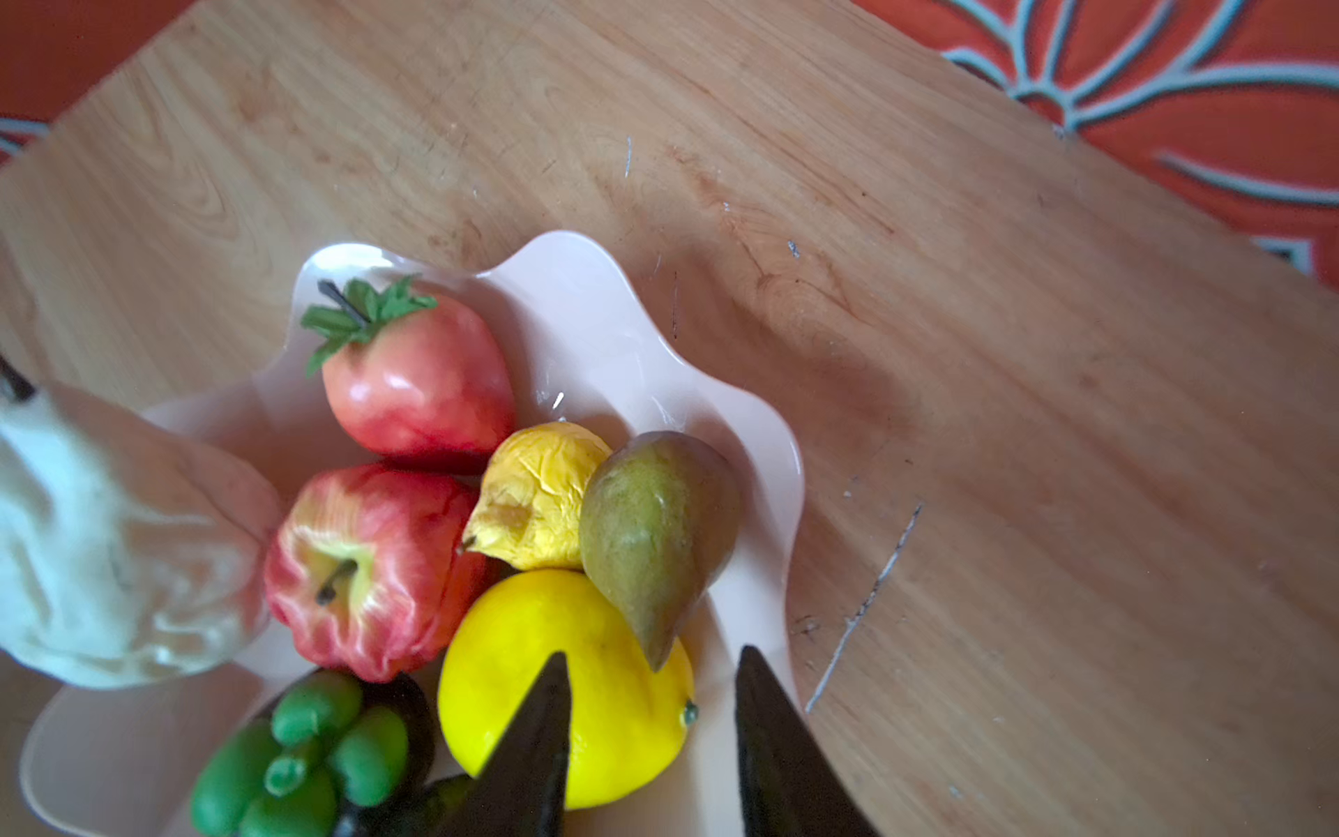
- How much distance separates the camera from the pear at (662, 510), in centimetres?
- 12.8 cm
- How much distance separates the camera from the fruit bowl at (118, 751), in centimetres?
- 16.0 cm
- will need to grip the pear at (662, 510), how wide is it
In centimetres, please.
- 4.3 cm
